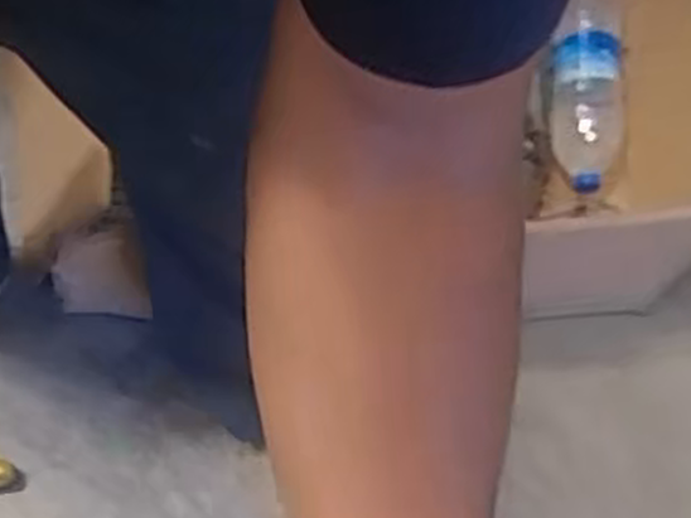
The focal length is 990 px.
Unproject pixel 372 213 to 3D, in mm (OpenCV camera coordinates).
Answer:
(6, -14, 347)

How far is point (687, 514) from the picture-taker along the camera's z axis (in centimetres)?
127.0

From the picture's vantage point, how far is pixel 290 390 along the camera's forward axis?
1.173 ft

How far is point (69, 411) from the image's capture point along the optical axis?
1.118m

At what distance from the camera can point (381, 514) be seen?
34.8cm

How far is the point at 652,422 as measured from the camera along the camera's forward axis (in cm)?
130.8

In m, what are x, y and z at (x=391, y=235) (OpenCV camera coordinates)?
(0.012, -0.007, 0.346)

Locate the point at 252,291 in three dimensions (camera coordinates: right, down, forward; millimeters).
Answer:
(-35, 12, 370)

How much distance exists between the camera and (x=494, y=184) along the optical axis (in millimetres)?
349

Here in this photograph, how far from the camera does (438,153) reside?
341 mm

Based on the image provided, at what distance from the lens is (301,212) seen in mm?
356

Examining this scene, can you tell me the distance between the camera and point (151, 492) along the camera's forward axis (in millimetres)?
1100
